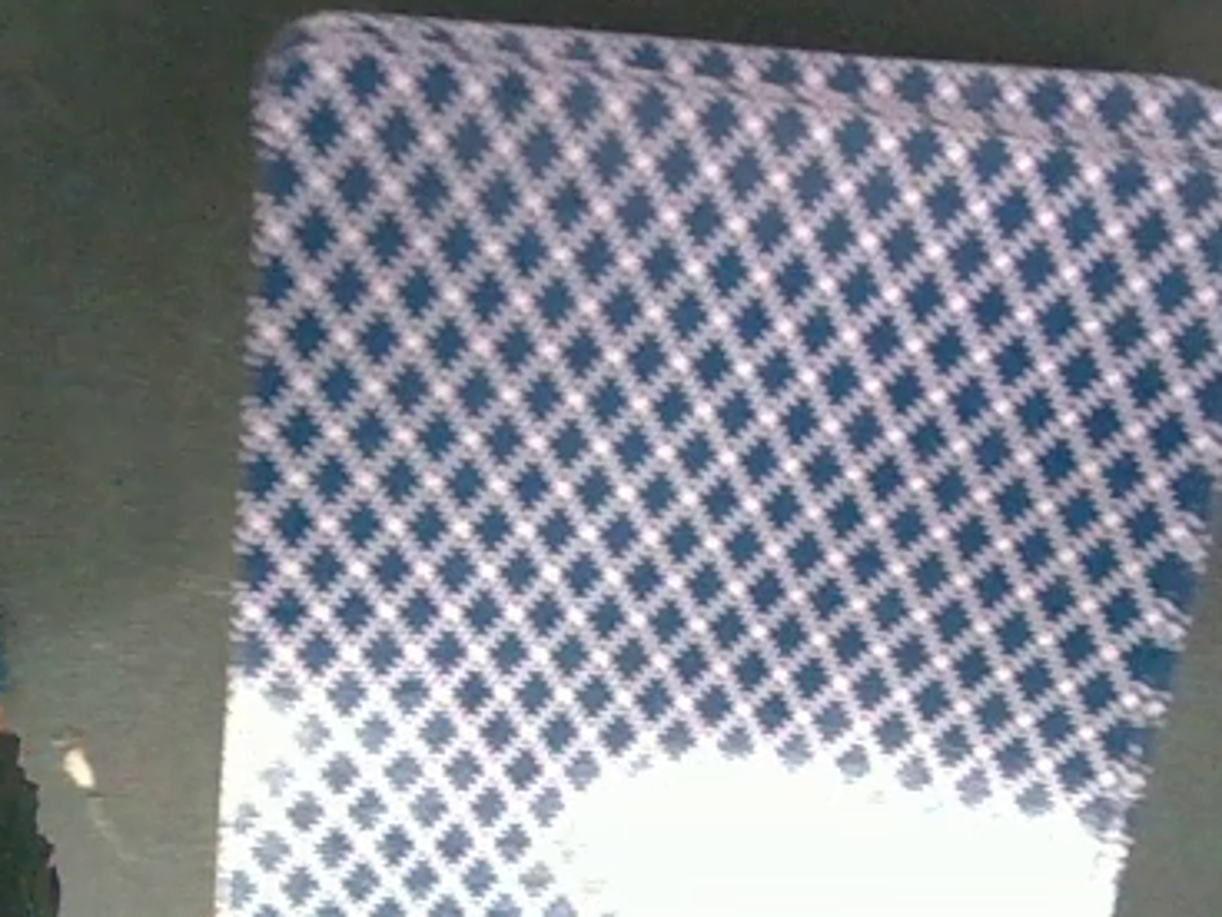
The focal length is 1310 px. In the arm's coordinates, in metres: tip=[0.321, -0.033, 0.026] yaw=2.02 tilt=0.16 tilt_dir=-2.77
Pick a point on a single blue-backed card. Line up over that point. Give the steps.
Single blue-backed card: pixel (728, 569)
Spot straight below the gripper: (651, 822)
Error right in the image ≈ 0.006 m
Error up in the image ≈ 0.021 m
Image right, in the arm's axes = (cos(yaw), sin(yaw)) = (cos(2.02), sin(2.02)) = (-0.434, 0.901)
Image up, in the arm's axes = (-sin(yaw), cos(yaw)) = (-0.901, -0.434)
Move = error right · image right + error up · image up = 0.006 · (-0.434, 0.901) + 0.021 · (-0.901, -0.434) = (-0.022, -0.004) m
New position = tip + move = (0.321, -0.033) + (-0.022, -0.004) = (0.299, -0.037) m
Length of the move = √((-0.022)² + (-0.004)²) = 0.022 m
Lined up before moving (within 0.02 m)? 0.022 ≥ 0.02, so no
